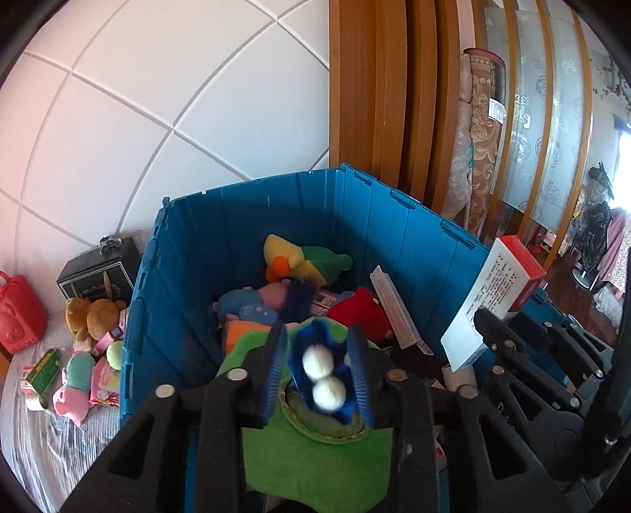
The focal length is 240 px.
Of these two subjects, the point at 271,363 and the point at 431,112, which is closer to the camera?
the point at 271,363

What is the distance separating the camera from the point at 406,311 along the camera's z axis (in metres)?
0.37

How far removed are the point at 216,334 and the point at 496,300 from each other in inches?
17.49

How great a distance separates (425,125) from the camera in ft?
2.00

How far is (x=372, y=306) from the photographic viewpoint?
1.199 feet

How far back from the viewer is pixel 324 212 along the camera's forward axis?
1.828 feet

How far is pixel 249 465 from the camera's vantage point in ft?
0.45

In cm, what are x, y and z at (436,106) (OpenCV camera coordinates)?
(41.3, -54.3, 61.0)

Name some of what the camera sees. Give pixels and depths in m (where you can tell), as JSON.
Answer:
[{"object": "black box", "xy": [99, 268]}, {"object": "pink plush", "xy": [73, 391]}, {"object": "deep blue crate", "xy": [245, 221], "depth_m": 0.490}, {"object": "green cloth", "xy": [316, 454], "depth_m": 0.144}, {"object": "red case", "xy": [18, 312]}, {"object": "green carton", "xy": [43, 371]}]

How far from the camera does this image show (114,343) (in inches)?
14.25

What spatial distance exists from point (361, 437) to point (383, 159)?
67.9cm

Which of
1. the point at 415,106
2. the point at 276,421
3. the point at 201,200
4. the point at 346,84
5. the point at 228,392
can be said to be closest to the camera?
the point at 228,392

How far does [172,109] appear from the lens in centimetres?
43.8

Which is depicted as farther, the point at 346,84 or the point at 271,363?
the point at 346,84

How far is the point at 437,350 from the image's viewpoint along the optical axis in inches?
13.37

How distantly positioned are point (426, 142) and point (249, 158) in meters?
0.56

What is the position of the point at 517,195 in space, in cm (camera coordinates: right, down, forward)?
(103.5, -36.8, 87.3)

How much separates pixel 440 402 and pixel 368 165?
0.70 meters
